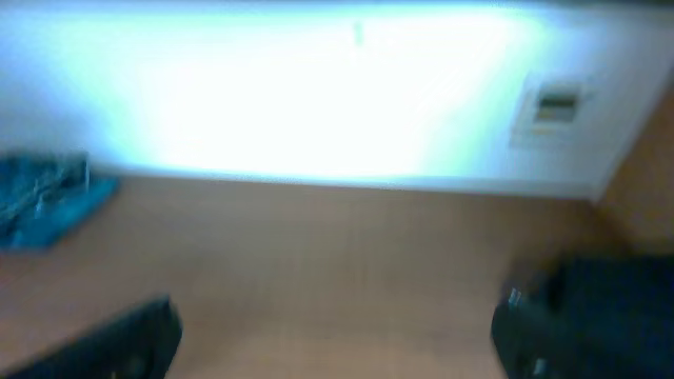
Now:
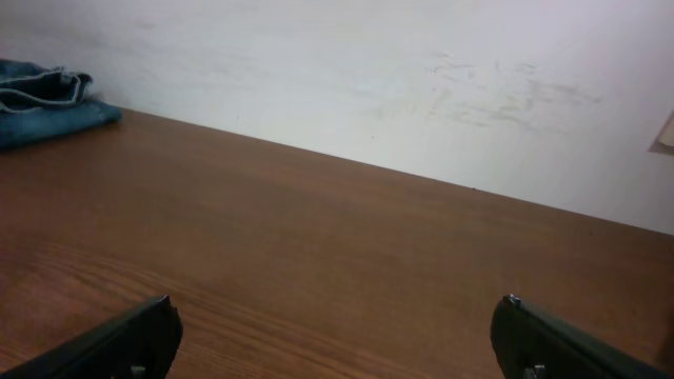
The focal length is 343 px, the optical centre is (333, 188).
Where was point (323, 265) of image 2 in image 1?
[304, 277]
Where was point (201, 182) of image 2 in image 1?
[207, 231]
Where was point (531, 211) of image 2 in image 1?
[441, 195]
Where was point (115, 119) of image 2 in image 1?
[117, 190]
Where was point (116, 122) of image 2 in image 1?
[119, 192]
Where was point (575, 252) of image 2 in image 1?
[466, 224]
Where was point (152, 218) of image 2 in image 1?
[186, 270]
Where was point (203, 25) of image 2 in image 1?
[171, 102]
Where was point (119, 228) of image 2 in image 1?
[169, 284]
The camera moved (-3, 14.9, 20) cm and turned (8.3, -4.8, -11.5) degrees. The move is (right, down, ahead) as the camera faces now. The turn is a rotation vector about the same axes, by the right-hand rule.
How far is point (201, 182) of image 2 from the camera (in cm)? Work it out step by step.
Same point in image 1: (207, 231)
Lens distortion: small
With the camera's turn undone = (207, 231) rotated by (-8.3, 4.8, 11.5) degrees = (225, 257)
Disparity in y = 257 - 182 = 75 px
Pixels from centre = 257 - 188 = 69 px
Depth = (focal length * move down - pixels from centre * move ahead) / disparity = (343 * 14.9 - 69 * 20) / 75 = (5110.7 - 1380) / 75 = 3730.7 / 75 = 49.7 cm
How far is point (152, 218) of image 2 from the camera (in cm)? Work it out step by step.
Same point in image 1: (186, 270)
Lens distortion: small
With the camera's turn undone = (186, 270) rotated by (-8.3, 4.8, 11.5) degrees = (196, 292)
Disparity in y = 292 - 218 = 74 px
Pixels from centre = 292 - 188 = 104 px
Depth = (focal length * move down - pixels from centre * move ahead) / disparity = (343 * 14.9 - 104 * 20) / 74 = (5110.7 - 2080) / 74 = 3030.7 / 74 = 41.0 cm
